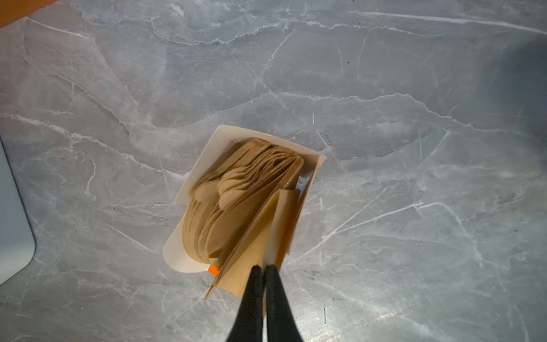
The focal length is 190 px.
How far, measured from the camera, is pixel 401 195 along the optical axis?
185mm

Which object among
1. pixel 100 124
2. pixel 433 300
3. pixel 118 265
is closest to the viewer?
pixel 433 300

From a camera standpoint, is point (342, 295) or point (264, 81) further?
point (264, 81)

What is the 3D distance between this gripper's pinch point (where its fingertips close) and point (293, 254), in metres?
0.10

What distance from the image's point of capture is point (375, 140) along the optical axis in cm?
19.6

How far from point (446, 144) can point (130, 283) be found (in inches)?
13.56

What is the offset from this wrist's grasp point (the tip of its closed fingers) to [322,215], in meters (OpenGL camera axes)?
(0.056, 0.004, -0.095)

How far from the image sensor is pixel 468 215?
17.7 cm

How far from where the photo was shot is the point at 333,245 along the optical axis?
18.4 cm

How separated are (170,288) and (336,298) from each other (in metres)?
0.16

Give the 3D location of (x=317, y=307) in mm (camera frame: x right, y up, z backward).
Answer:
(46, -123, -177)

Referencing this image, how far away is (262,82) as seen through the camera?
0.22 metres

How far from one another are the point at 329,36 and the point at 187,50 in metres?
0.17

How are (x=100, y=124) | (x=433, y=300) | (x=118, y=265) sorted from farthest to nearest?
(x=100, y=124) → (x=118, y=265) → (x=433, y=300)

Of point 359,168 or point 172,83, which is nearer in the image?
point 359,168

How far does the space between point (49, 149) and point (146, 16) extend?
0.646 feet

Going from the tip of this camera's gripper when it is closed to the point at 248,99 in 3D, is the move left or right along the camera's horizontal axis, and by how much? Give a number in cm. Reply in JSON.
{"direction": "left", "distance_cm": 2.0}

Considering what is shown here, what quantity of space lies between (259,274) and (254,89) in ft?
0.60

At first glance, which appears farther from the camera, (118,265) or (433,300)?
(118,265)

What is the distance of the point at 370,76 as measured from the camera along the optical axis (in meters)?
0.21

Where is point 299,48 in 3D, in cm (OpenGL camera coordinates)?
(3.7, 12.6, -22.1)

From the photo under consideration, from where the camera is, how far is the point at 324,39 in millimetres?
220

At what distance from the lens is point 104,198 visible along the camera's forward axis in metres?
0.22

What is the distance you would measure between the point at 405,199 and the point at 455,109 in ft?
0.33

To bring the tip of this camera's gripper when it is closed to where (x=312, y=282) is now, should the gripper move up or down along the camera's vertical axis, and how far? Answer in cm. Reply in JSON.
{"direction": "down", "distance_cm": 5.3}

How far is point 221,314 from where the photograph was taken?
18.4 centimetres

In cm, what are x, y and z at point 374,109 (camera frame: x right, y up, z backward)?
(11.3, 5.5, -20.1)
